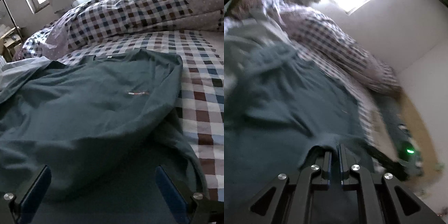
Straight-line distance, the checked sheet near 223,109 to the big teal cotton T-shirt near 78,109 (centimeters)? 28.1 cm
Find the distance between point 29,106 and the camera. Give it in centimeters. 34.6 cm
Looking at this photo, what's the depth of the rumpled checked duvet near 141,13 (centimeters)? 54.2 cm
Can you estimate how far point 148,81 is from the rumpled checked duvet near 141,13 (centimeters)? 47.1 cm
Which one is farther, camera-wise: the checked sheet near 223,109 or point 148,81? point 148,81
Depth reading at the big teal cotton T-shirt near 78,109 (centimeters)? 28.9 cm
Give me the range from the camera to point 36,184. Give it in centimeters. 7.6 cm
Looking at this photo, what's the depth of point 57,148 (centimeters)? 17.2 cm
